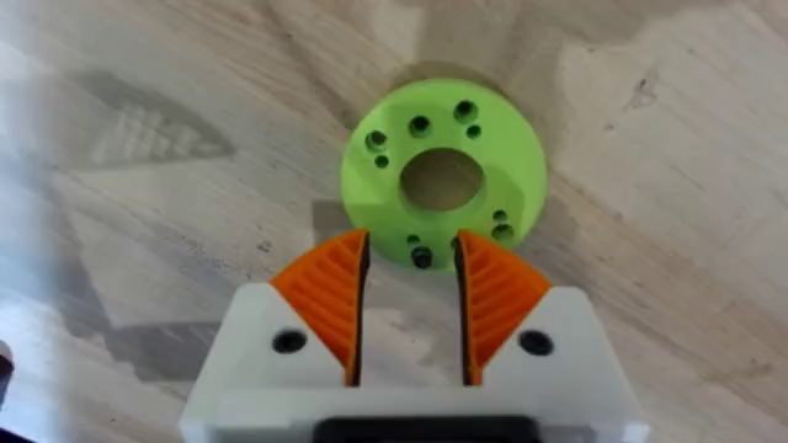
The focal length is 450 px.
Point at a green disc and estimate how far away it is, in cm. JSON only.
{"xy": [438, 115], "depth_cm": 16.9}
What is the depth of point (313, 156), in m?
0.20
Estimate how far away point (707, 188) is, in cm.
19.7
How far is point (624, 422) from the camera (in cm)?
9.4
